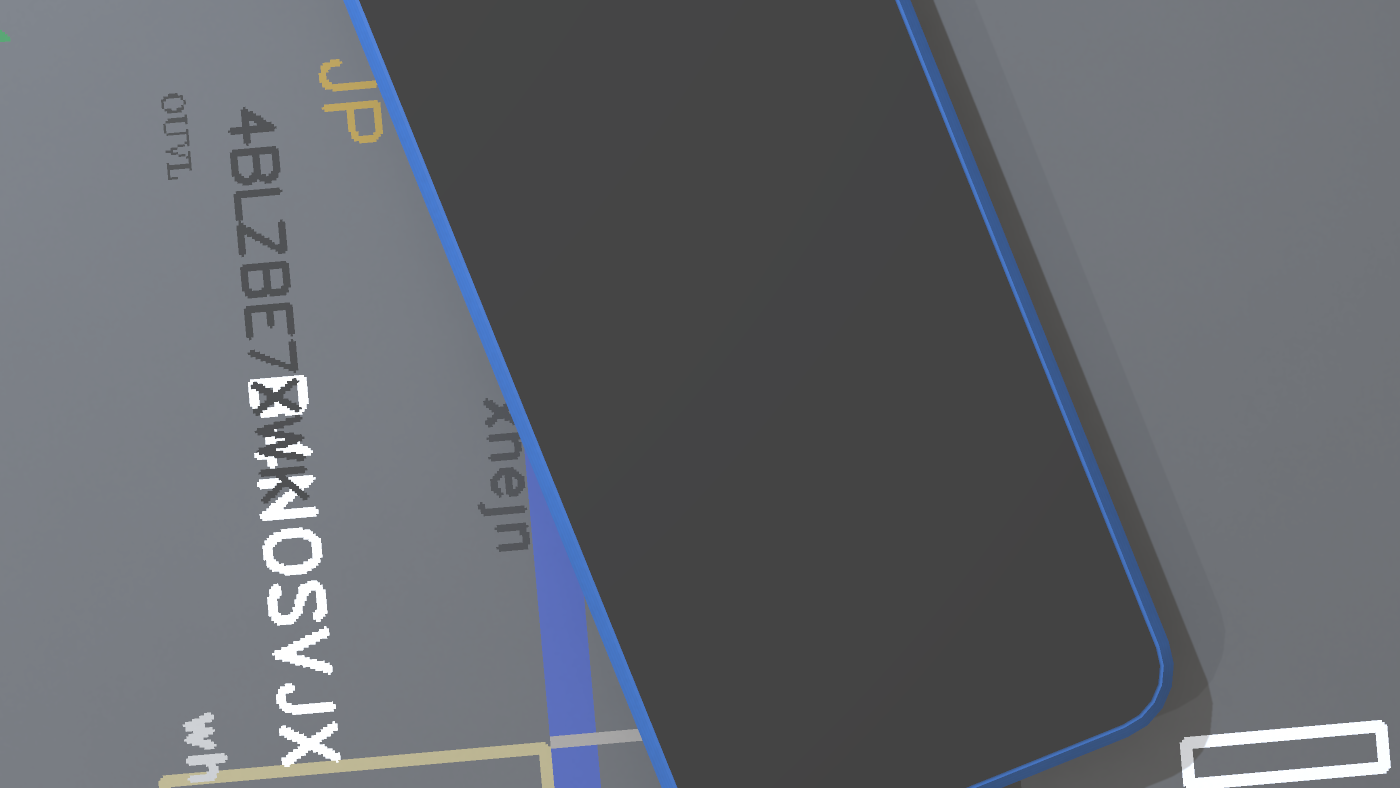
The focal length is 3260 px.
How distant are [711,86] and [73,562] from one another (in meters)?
0.105

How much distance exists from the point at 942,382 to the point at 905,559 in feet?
0.077

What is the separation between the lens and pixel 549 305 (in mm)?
422

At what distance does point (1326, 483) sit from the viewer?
43.0 cm

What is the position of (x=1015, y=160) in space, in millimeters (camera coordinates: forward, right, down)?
(430, 42, -31)

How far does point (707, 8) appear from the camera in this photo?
42.2 centimetres

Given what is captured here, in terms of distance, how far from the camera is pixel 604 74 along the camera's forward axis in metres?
0.422

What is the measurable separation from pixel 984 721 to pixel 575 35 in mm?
104

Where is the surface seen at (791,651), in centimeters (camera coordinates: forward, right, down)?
(42.2, 1.2, 3.3)

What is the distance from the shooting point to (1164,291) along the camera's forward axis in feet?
1.411

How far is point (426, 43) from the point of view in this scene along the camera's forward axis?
1.384 ft

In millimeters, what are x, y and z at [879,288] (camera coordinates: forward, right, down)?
(422, 23, -14)

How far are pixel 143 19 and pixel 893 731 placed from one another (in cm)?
13.6

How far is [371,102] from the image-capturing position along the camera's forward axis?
43.0 cm

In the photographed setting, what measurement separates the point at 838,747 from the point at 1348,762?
6.8cm

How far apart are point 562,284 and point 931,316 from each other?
4.8 centimetres

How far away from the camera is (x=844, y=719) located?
42.3 cm

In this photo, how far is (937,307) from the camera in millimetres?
422
